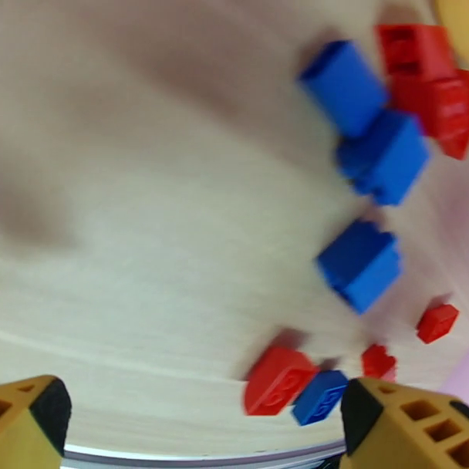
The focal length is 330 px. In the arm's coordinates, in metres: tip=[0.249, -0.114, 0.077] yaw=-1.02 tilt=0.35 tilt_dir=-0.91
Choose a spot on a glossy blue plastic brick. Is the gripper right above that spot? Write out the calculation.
Glossy blue plastic brick: pixel (339, 79)
Spot straight below the gripper: (155, 283)
Error right in the image ≈ 0.080 m
Error up in the image ≈ 0.095 m
Image right, in the arm's axes = (cos(yaw), sin(yaw)) = (cos(-1.02), sin(-1.02)) = (0.523, -0.852)
Image up, in the arm's axes = (-sin(yaw), cos(yaw)) = (0.852, 0.523)
Move = error right × image right + error up × image up = 0.080 × (0.523, -0.852) + 0.095 × (0.852, 0.523) = (0.123, -0.018) m
New position = tip + move = (0.249, -0.114) + (0.123, -0.018) = (0.372, -0.132) m
Distance to move = √(0.123² + (-0.018)²) = 0.124 m
Lined up (within 0.02 m)? 0.124 ≥ 0.02, so no
